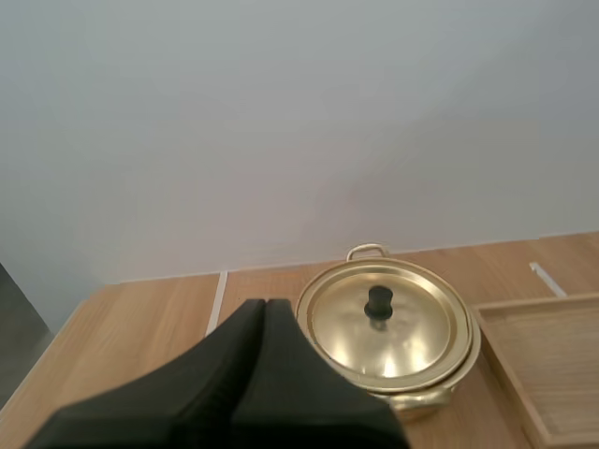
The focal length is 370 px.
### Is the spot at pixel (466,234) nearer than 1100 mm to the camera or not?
yes

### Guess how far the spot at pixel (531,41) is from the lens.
417 mm

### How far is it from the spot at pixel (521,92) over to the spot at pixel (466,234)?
209 mm

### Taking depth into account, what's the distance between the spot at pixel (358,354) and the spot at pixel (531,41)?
403 mm

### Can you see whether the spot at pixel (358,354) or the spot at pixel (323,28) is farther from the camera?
the spot at pixel (323,28)

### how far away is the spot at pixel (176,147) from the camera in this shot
468 mm

